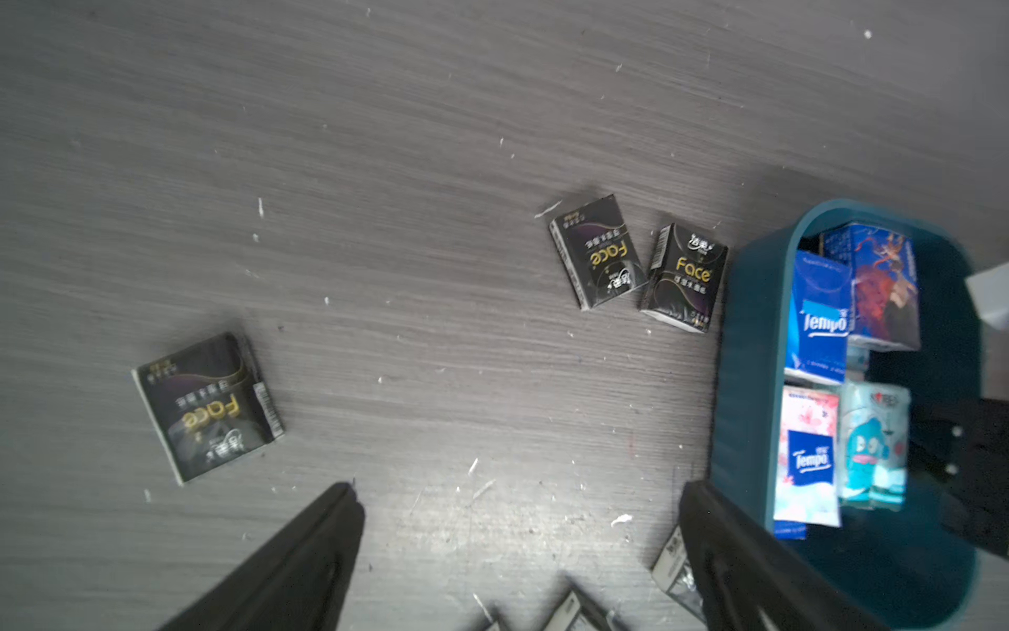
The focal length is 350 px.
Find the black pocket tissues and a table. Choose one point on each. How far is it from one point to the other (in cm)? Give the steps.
Black pocket tissues: at (598, 254), depth ≈ 23.7 cm
Table: at (382, 163), depth ≈ 23.7 cm
Offset in the image plane ≈ 15.6 cm
Depth offset = 23.7 - 23.7 = 0.0 cm
Straight-line distance = √(offset in the image plane² + depth offset²) = √(15.6² + 0.0²) = 15.6 cm
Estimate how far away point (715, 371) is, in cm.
27.3
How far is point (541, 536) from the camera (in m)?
0.238
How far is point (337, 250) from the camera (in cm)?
22.8
